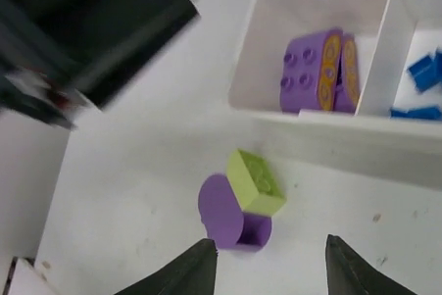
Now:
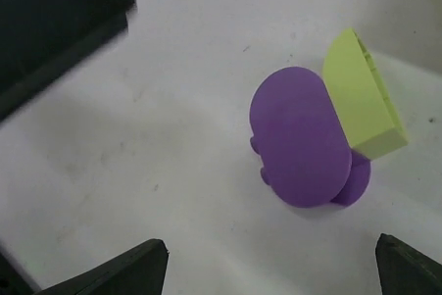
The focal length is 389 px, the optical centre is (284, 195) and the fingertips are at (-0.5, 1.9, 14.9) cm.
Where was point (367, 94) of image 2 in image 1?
[245, 180]
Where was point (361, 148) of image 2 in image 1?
[250, 209]
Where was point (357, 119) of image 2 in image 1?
[243, 194]
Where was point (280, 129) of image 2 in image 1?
[211, 209]
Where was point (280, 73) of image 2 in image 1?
[208, 179]
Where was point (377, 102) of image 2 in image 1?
[250, 183]
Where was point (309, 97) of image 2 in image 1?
[222, 188]
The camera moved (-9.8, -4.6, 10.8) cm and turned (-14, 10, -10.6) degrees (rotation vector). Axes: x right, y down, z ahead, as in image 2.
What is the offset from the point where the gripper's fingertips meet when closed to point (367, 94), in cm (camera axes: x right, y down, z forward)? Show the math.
Same point in image 1: (245, 180)
Lens distortion: small
Without the rotation = (245, 180) rotated by (14, -10, 10.6) degrees = (184, 66)
Parallax in x = 184 − 367 = -183 px
Pixels from centre = 184 − 284 = -100 px
Depth = (focal length × move right − pixels from centre × move ahead) / parallax = (389 × (-9.8) − (-100) × 10.8) / (-183) = (-3812.2 − (-1080)) / (-183) = -2732.2 / (-183) = 14.9 cm
Right of the camera = (x − centre x) × depth / focal length = (367 − 284) × 14.9 / 389 = 3.2 cm
Down from the camera = (y − centre y) × depth / focal length = (94 − 195) × 14.9 / 389 = -3.9 cm
From the fingertips = (right, down, depth) − fingertips = (3.2, -3.9, 14.9) − (-0.5, 1.9, 14.9) = (3.7, -5.8, 0.0) cm
Between the fingers? no
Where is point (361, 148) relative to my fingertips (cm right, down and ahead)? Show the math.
Same point in image 1: (250, 209)
Lens distortion: small
Without the rotation = (250, 209) rotated by (14, -10, 10.6) degrees = (185, 98)
Parallax in x = 185 − 361 = -176 px
Pixels from centre = 185 − 284 = -99 px
Depth = (focal length × move right − pixels from centre × move ahead) / parallax = (389 × (-9.8) − (-99) × 10.8) / (-176) = (-3812.2 − (-1069.2)) / (-176) = -2743 / (-176) = 15.6 cm
Right of the camera = (x − centre x) × depth / focal length = (361 − 284) × 15.6 / 389 = 3.1 cm
Down from the camera = (y − centre y) × depth / focal length = (148 − 195) × 15.6 / 389 = -1.9 cm
From the fingertips = (right, down, depth) − fingertips = (3.1, -1.9, 15.6) − (-0.5, 1.9, 14.9) = (3.6, -3.8, 0.7) cm
Between the fingers? no
